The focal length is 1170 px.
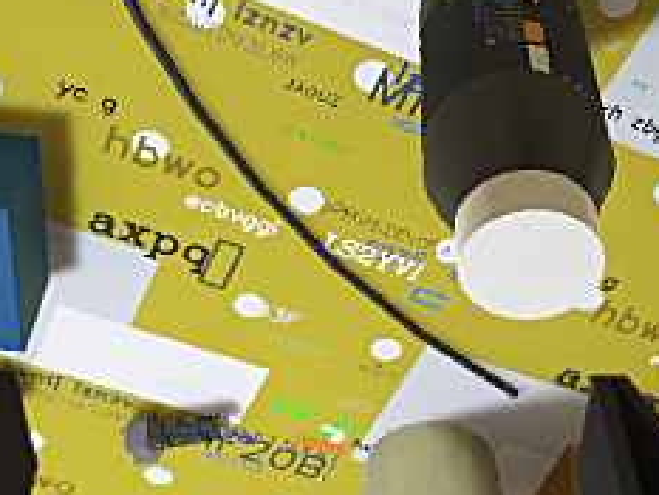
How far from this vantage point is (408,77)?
327mm

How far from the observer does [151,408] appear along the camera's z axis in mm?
426

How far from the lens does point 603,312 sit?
15.13 inches

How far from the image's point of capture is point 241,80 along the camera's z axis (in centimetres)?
33.0

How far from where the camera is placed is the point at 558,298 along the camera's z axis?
0.797ft
